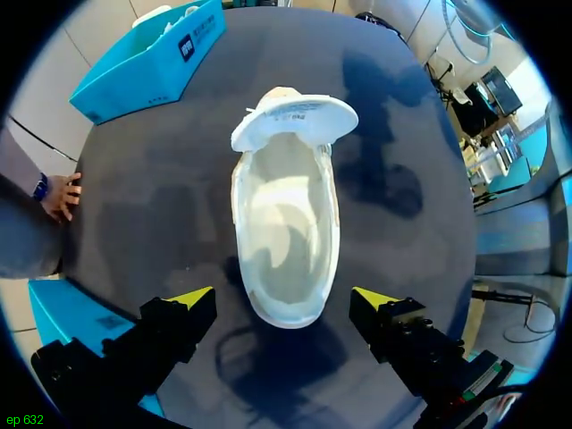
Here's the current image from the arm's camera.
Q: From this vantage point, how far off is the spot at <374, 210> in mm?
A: approximately 249 mm
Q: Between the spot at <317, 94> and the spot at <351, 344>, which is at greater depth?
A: the spot at <317, 94>
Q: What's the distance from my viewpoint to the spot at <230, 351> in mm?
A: approximately 208 mm
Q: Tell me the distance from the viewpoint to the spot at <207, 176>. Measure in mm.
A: approximately 248 mm
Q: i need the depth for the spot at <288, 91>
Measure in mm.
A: approximately 207 mm
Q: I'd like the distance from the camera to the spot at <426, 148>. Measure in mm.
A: approximately 276 mm
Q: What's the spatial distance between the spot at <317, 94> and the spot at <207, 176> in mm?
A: approximately 236 mm
